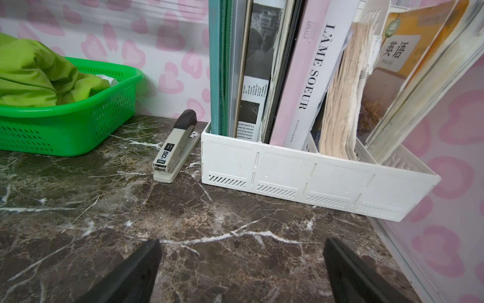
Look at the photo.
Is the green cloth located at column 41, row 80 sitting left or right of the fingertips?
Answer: Left.
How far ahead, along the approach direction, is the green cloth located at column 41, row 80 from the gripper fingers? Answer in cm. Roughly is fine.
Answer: Approx. 17 cm.
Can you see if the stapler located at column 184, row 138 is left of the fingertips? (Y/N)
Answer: Y.
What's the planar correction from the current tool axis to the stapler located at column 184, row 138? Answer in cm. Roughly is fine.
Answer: 11 cm left, 3 cm down.
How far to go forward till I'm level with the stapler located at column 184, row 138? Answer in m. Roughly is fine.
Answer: Approx. 0.23 m.
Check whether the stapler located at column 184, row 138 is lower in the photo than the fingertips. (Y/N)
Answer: N.
